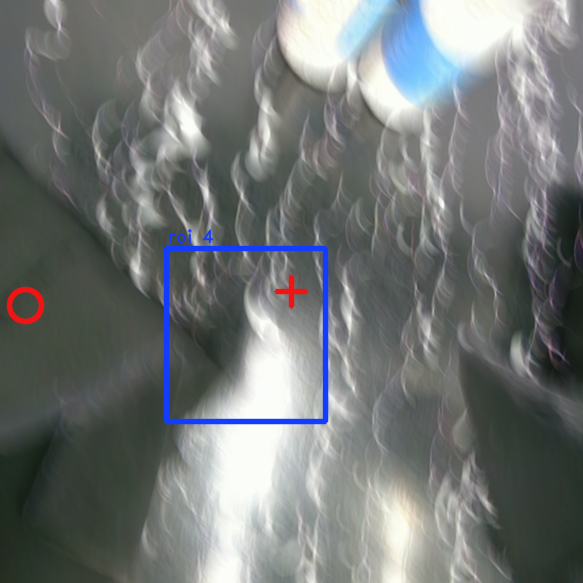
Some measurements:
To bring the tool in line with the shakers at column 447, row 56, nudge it right.
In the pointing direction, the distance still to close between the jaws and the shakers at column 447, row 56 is 20.4 cm.
